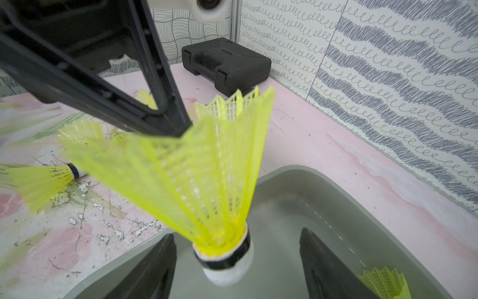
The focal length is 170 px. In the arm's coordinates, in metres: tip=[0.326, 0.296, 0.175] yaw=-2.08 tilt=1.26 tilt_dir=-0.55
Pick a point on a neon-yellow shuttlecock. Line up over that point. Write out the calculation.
Neon-yellow shuttlecock: at (386, 281)
Where the gripper would land: (221, 287)
Error right in the image ≈ 0.197 m
Error up in the image ≈ 0.007 m
Image right, in the arm's axes = (cos(yaw), sin(yaw)) = (cos(-2.08), sin(-2.08)) = (-0.487, -0.873)
Image up, in the arm's axes = (-sin(yaw), cos(yaw)) = (0.873, -0.487)
Move = error right · image right + error up · image up = 0.197 · (-0.487, -0.873) + 0.007 · (0.873, -0.487) = (-0.090, -0.175) m
Goal = tip + move = (0.326, 0.296) + (-0.090, -0.175) = (0.236, 0.121) m
Length of the move = √((-0.090)² + (-0.175)²) = 0.197 m
Already lined up (within 0.02 m)? 0.197 ≥ 0.02, so no
